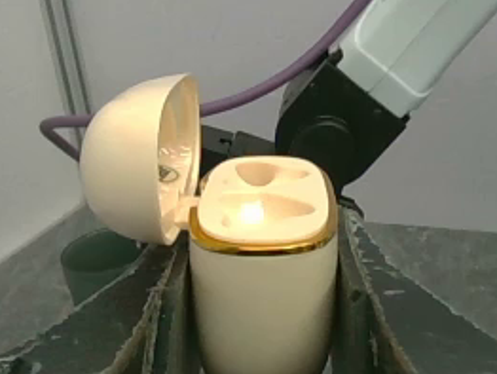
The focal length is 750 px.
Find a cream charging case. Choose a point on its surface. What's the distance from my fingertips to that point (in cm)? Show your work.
Where the fingertips would meet: pixel (270, 229), depth ~ 14.9 cm
Cream charging case: pixel (260, 223), depth ~ 11.0 cm
Forward = object depth - fingertip depth = 11.0 - 14.9 = -3.9 cm
Right of the fingertips ~ -0.1 cm
Down from the fingertips ~ -0.6 cm
Distance = sqrt(forward**2 + right**2 + down**2) = sqrt((-3.9)**2 + (-0.1)**2 + (-0.6)**2) = 3.9 cm
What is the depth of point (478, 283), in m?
0.71
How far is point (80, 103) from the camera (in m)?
1.02
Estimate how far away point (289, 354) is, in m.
0.11
